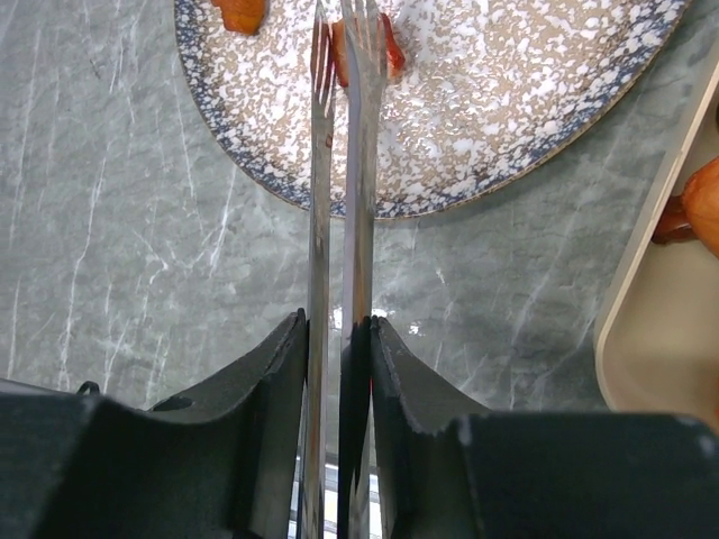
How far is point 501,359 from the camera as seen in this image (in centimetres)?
23.0

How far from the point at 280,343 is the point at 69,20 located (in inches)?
15.00

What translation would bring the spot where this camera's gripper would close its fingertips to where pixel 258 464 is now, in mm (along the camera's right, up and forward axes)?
(-11, -16, -73)

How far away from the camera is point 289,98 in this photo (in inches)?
10.12

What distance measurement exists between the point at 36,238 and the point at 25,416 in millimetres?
448

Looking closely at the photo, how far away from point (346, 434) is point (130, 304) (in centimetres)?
29.2

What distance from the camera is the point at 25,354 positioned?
0.420 m

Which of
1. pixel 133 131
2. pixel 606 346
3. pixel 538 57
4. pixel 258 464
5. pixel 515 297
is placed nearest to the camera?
pixel 258 464

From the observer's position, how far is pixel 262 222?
0.286 m

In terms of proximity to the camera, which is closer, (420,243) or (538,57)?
(538,57)

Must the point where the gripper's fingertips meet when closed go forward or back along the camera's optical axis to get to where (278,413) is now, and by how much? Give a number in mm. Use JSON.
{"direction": "back", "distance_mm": 57}

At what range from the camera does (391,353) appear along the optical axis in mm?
107

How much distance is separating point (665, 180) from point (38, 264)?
467mm

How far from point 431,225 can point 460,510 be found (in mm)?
207

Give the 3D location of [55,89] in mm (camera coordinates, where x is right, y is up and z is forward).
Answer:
(-250, 152, 360)

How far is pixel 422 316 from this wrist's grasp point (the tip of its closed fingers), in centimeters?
10.6

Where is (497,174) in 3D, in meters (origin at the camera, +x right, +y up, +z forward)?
(0.064, 0.045, 0.201)

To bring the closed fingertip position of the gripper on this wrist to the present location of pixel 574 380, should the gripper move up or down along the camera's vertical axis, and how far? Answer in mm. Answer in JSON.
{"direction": "down", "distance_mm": 36}

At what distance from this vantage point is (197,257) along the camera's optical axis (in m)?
0.312

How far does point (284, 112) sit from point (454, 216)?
0.117 m

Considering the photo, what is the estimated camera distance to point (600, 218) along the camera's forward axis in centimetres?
20.4

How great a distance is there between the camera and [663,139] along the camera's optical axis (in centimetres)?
19.1

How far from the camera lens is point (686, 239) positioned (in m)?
0.179

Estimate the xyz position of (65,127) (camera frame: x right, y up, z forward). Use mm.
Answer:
(-242, 120, 359)

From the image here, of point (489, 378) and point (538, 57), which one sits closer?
point (538, 57)

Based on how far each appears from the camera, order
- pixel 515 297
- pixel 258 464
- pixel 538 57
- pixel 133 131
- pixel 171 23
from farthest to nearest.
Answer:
pixel 133 131 > pixel 171 23 > pixel 515 297 > pixel 538 57 > pixel 258 464
